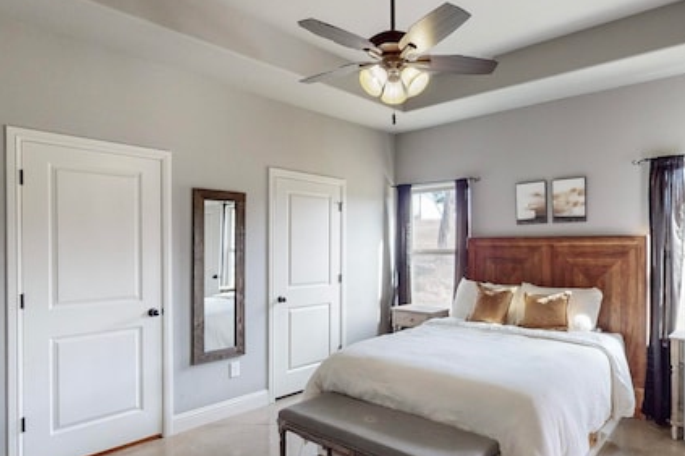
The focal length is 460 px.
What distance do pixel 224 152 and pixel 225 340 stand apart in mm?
1554

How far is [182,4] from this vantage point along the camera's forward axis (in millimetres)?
3062

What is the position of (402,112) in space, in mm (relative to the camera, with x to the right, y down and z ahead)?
(621, -1161, 4703)

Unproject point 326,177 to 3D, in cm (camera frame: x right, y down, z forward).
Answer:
(-14, -50, 473)

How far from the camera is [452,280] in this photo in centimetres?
505

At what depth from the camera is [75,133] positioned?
320cm

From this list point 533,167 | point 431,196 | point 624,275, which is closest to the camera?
point 624,275

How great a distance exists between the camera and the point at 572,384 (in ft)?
7.86

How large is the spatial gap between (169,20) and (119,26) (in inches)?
11.9

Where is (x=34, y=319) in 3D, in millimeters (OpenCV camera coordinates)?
(-1882, 573, 3034)

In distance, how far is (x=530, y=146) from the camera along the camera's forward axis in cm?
435

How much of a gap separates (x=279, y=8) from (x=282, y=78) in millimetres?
577

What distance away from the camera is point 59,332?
313 cm

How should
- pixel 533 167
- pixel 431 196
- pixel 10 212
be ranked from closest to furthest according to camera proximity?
pixel 10 212, pixel 533 167, pixel 431 196

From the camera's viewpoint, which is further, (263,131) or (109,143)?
(263,131)

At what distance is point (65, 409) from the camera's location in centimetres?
313

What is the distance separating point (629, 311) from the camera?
3.55 metres

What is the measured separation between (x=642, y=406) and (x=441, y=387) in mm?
2173

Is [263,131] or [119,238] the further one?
[263,131]

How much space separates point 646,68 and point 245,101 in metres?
3.21

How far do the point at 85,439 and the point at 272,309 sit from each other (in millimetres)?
1651

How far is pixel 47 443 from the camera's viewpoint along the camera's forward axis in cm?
304

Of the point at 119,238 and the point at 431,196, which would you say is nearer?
the point at 119,238
